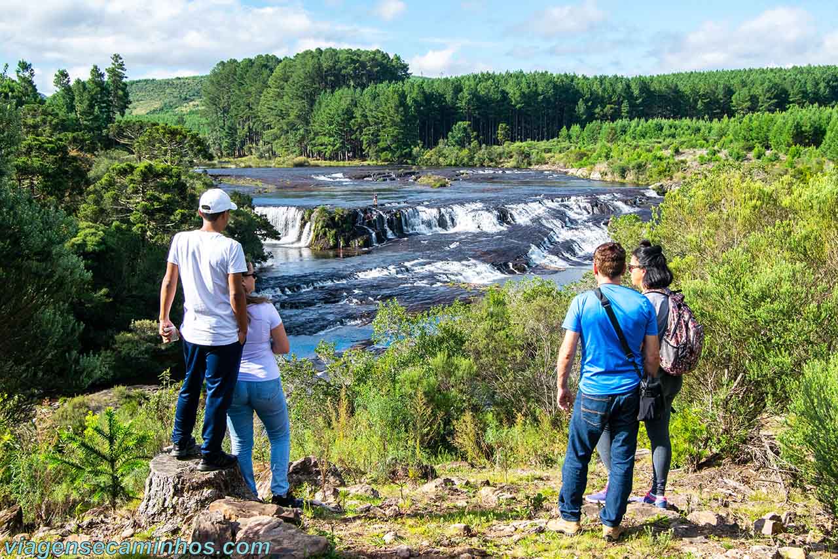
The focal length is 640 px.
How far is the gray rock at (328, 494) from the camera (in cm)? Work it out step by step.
Opposite edges: (314, 494), (339, 494)
Actual span ≈ 21.8 cm
Span in pixels = 339 - 314 = 25 px
Distance = focal length * actual span / span in pixels = 640 * 21.8 / 25 = 558.1 cm
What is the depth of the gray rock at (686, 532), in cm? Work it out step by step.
Opposite edges: (670, 530), (698, 531)
Actual span ≈ 20.1 cm
Span in pixels = sqrt((698 - 670)^2 + (531 - 530)^2) = 28 px
Distance = focal length * actual span / span in pixels = 640 * 20.1 / 28 = 459.4 cm
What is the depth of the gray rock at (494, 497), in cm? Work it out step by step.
Opposite edges: (479, 496), (515, 496)
Actual span ≈ 32.2 cm
Span in pixels = 515 - 479 = 36 px
Distance = focal length * actual span / span in pixels = 640 * 32.2 / 36 = 572.4 cm
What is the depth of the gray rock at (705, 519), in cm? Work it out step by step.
Opposite edges: (686, 518), (723, 519)
Actual span ≈ 27.6 cm
Span in pixels = sqrt((723 - 686)^2 + (519 - 518)^2) = 37 px
Distance = focal length * actual span / span in pixels = 640 * 27.6 / 37 = 477.4 cm
